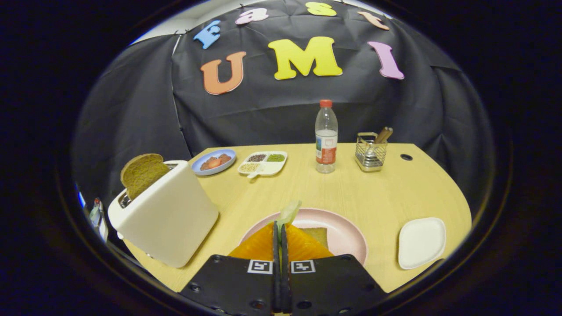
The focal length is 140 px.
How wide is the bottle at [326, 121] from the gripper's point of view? My estimate is 6 centimeters.
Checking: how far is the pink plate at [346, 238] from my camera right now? The depth is 19 centimeters.
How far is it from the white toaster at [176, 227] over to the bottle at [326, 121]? Roughly 43 centimeters.
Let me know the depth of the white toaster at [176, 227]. Roughly 16 centimeters.
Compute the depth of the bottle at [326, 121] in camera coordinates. That's 35 centimeters.
